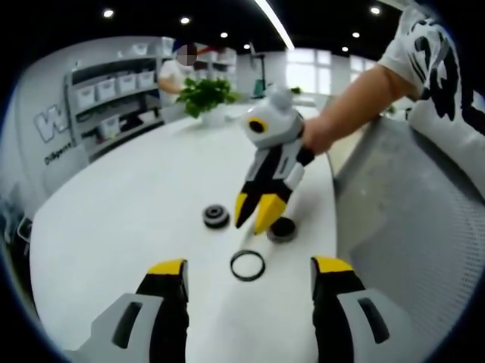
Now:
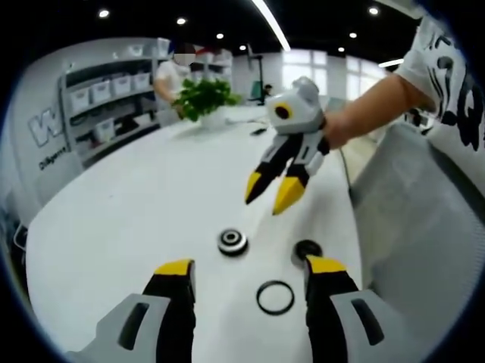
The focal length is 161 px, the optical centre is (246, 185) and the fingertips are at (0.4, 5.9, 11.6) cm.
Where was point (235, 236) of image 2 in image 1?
[218, 211]
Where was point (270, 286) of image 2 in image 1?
[243, 255]
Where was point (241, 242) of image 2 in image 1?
[222, 215]
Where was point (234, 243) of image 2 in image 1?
[216, 216]
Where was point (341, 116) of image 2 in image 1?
[321, 119]
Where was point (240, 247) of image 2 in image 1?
[222, 220]
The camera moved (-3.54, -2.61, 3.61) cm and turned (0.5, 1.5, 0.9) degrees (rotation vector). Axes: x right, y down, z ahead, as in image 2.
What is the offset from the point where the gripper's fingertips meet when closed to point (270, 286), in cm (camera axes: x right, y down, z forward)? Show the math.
Match in image 1: (243, 255)
Lens distortion: too large to triangulate
Estimated depth ≈ 16.7 cm
Right of the camera ≈ 2.9 cm
Down from the camera ≈ 12.3 cm
Offset = (right, down, depth) - fingertips = (2.9, 12.3, 16.7) - (0.4, 5.9, 11.6) = (2.5, 6.4, 5.1) cm
Between the fingers? no
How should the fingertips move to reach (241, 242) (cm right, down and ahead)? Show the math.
Match in image 1: (222, 215)
Lens distortion: small
With the camera's turn undone = (222, 215) rotated by (-0.5, -1.5, -0.9) degrees = (218, 217)
Shift in y = 217 - 242 = -25 px
Pixels from centre = 217 - 185 = 32 px
Depth = (focal length · move down - pixels from centre · move ahead) / shift = (161 · (-2.61) - 32 · 3.61) / (-25) = (-420.21 - 115.52) / (-25) = -535.73 / (-25) = 21.4 cm
Right of the camera ≈ -0.7 cm
Down from the camera ≈ 7.9 cm
Offset = (right, down, depth) - fingertips = (-0.7, 7.9, 21.4) - (0.4, 5.9, 11.6) = (-1.1, 2.0, 9.8) cm
Between the fingers? no
